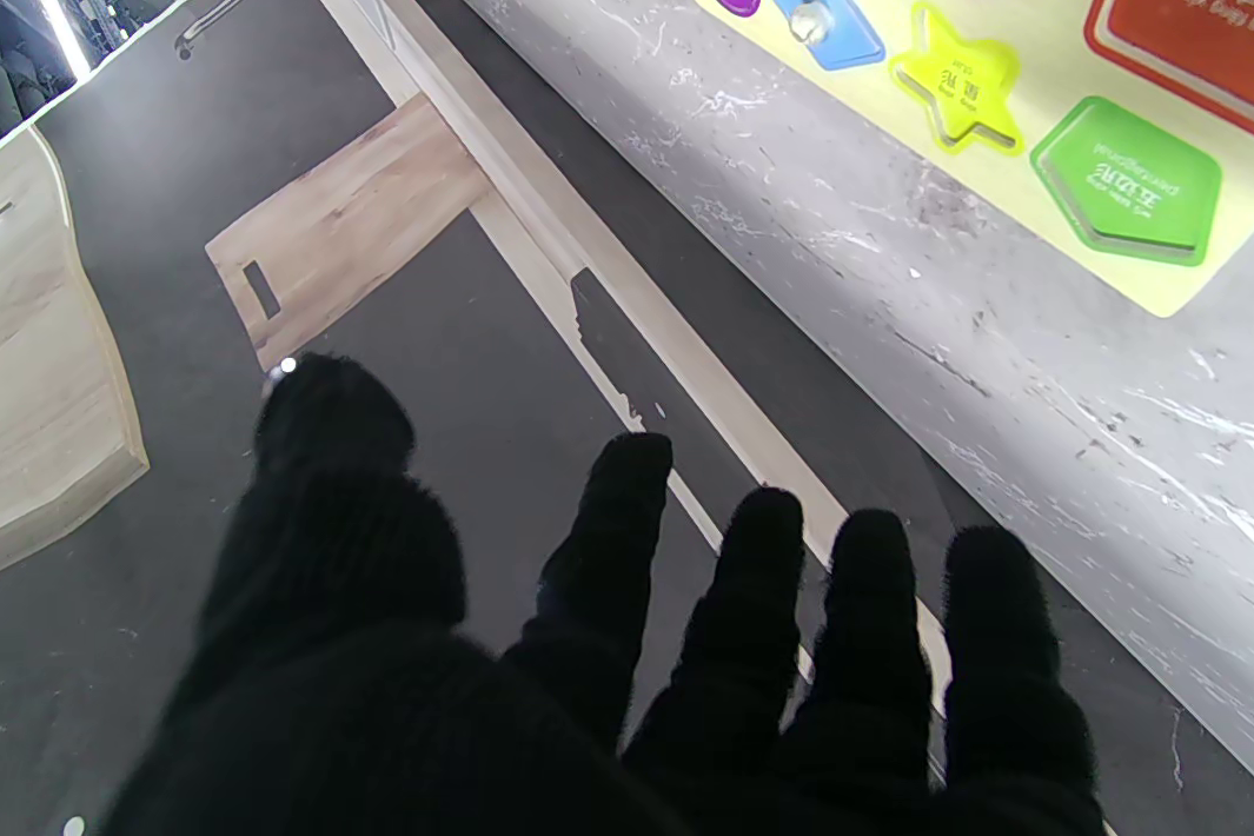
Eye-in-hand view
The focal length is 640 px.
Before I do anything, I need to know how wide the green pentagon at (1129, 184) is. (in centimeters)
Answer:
4.6
